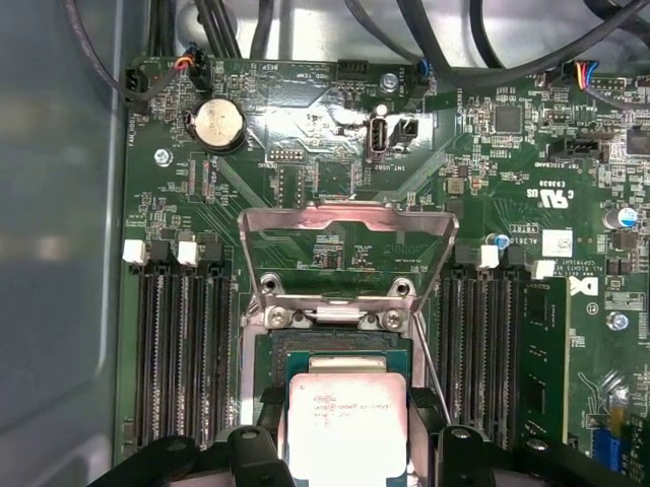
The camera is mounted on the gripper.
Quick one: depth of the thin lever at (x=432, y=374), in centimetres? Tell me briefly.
The distance between the lens and the thin lever at (x=432, y=374) is 16.8 centimetres.
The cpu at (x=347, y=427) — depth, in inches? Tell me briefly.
The z-distance from the camera to the cpu at (x=347, y=427) is 5.6 inches.
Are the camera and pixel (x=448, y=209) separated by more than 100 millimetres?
yes
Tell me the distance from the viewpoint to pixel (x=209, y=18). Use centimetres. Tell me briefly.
From the lens, pixel (x=209, y=18) is about 18.1 centimetres away.
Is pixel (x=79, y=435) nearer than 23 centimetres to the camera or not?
yes
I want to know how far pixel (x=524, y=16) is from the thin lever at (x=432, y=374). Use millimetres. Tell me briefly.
Between pixel (x=524, y=16) and the thin lever at (x=432, y=374), the distance is 172 millimetres.
